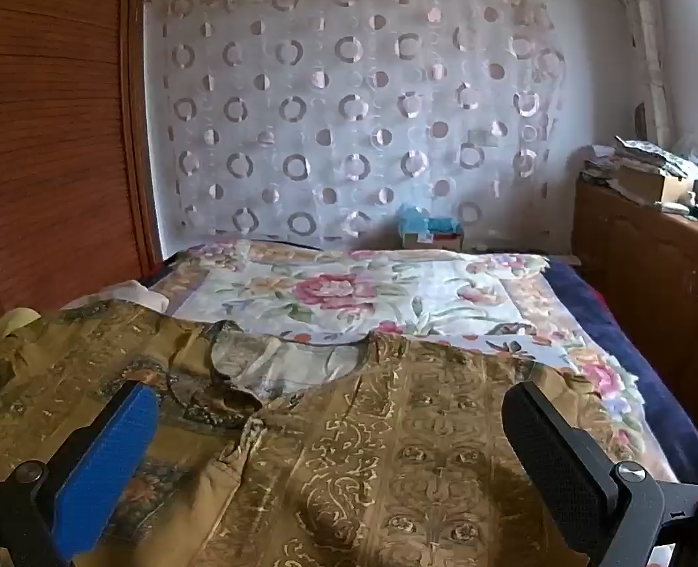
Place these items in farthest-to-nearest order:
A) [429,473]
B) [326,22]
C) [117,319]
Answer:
[326,22] > [117,319] > [429,473]

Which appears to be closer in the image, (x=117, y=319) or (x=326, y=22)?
(x=117, y=319)

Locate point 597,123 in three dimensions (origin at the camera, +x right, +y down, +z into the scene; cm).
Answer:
(137.6, -85.9, 184.1)

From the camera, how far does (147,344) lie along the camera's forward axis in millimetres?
446

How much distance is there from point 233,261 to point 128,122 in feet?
2.048

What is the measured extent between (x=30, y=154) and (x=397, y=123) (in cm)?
166.9

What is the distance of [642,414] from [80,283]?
4.581 feet

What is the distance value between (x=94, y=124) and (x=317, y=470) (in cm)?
121.4

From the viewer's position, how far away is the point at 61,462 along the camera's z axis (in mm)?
62

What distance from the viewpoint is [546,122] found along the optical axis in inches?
73.24

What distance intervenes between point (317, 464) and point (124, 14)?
4.813ft

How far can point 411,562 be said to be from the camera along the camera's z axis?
0.204 m

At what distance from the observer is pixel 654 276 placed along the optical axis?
130.9 cm

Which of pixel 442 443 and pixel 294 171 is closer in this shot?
pixel 442 443

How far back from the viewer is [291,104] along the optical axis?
1.977 meters

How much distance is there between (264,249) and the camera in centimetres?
155.0

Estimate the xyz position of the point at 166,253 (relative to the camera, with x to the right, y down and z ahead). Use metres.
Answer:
(-1.120, -0.181, 2.364)

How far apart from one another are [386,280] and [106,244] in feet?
2.988

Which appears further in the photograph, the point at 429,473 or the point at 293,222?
the point at 293,222

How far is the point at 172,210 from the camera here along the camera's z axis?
226.8cm

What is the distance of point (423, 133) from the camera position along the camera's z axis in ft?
6.498

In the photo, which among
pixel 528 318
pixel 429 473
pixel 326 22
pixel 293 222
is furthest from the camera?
pixel 293 222

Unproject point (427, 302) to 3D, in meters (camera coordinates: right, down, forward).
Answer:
(0.225, 0.055, 1.168)
